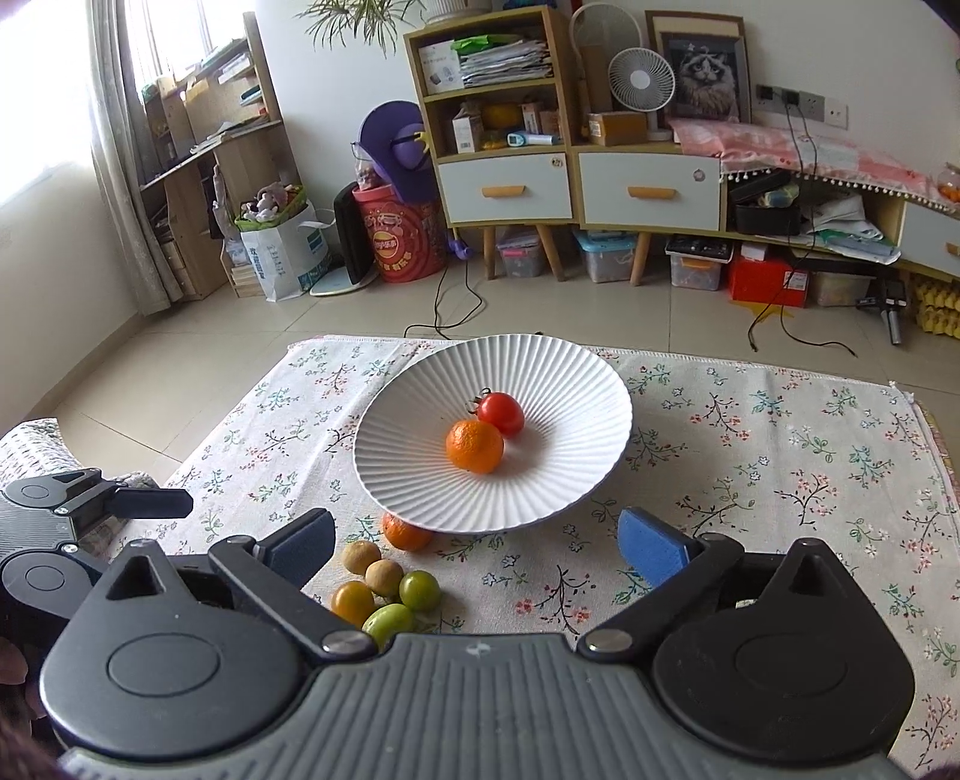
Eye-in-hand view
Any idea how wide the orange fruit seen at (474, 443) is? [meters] ~0.042 meters
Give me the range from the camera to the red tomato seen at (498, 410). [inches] ~13.5 inches
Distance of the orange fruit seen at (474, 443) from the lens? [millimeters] ~313 millimeters
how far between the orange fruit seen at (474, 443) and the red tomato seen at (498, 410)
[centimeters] ~4.1 centimeters
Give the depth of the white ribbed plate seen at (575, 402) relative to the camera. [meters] ~0.348 meters
